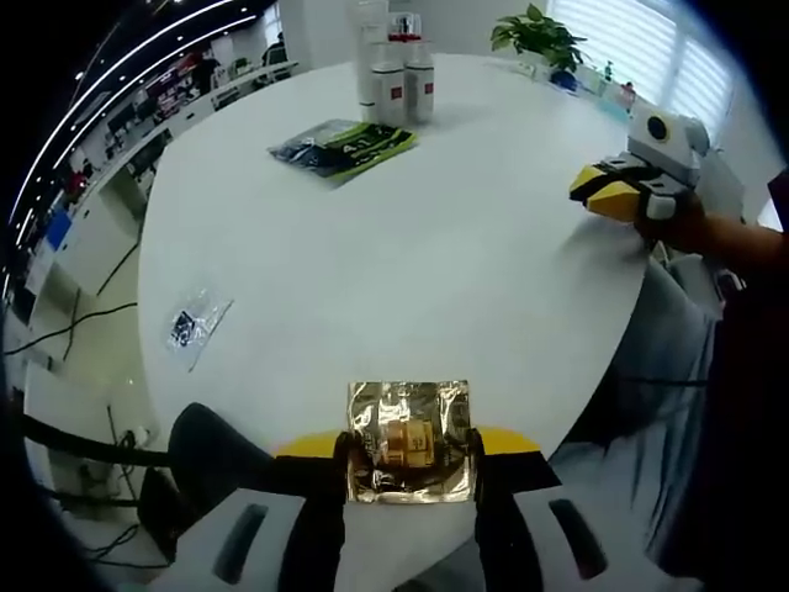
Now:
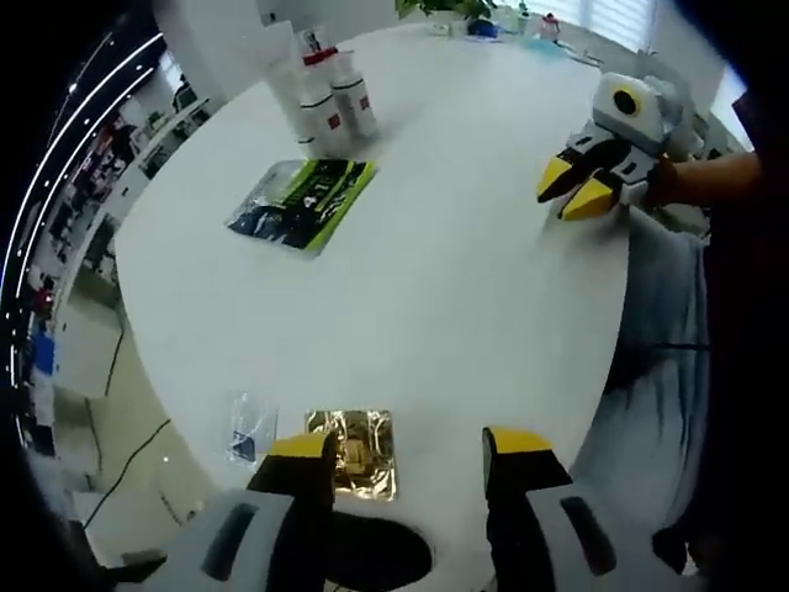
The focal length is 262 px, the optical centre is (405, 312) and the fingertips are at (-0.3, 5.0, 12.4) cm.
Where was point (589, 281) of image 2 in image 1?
[599, 297]
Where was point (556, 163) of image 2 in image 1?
[591, 170]
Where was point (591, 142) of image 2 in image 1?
[624, 164]
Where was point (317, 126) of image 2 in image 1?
[380, 91]
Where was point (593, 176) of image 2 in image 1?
[623, 181]
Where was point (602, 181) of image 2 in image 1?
[630, 185]
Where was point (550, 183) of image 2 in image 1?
[583, 182]
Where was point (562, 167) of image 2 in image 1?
[596, 173]
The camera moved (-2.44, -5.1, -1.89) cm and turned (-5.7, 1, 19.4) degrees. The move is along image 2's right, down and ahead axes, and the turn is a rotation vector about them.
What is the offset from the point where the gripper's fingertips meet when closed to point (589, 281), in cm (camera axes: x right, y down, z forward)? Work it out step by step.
In image 1: (599, 297)
Lens distortion: too large to triangulate
Estimated depth ≈ 16.9 cm
Right of the camera ≈ 14.6 cm
Down from the camera ≈ -2.5 cm
From the fingertips = (right, down, depth) - fingertips = (14.6, -2.5, 16.9) - (-0.3, 5.0, 12.4) = (14.9, -7.5, 4.5) cm
Between the fingers? no
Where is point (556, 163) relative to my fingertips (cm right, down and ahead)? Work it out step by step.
In image 1: (591, 170)
Lens distortion: too large to triangulate
Estimated depth ≈ 15.9 cm
Right of the camera ≈ 12.2 cm
Down from the camera ≈ -12.0 cm
From the fingertips = (right, down, depth) - fingertips = (12.2, -12.0, 15.9) - (-0.3, 5.0, 12.4) = (12.5, -17.0, 3.5) cm
Between the fingers? no
